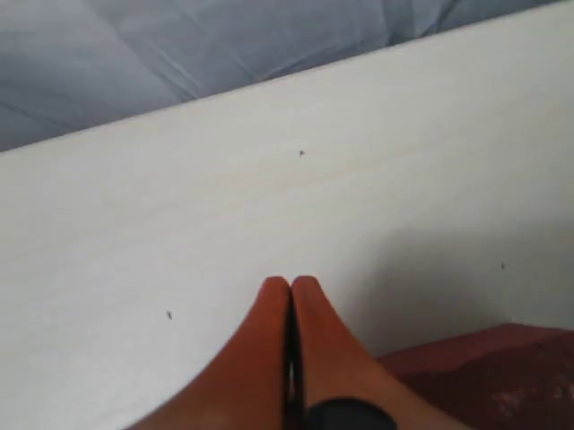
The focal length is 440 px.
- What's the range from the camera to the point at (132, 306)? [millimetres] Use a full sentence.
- The distance from the camera to the point at (132, 306) is 169 millimetres.
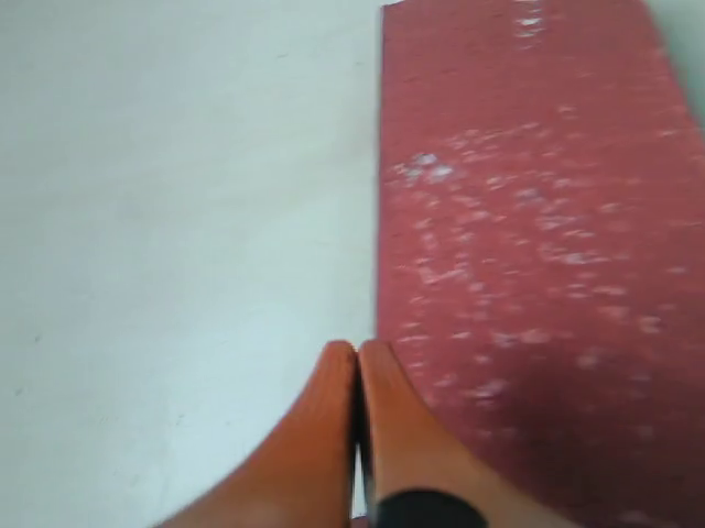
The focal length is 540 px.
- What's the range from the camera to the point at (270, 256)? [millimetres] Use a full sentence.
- The distance from the camera to the point at (270, 256) is 295 millimetres.
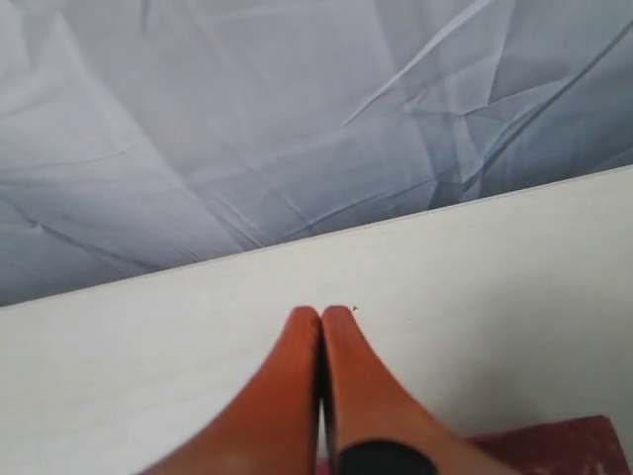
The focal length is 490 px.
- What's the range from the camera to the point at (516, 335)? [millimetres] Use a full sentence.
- The distance from the camera to the point at (516, 335) is 190 millimetres.
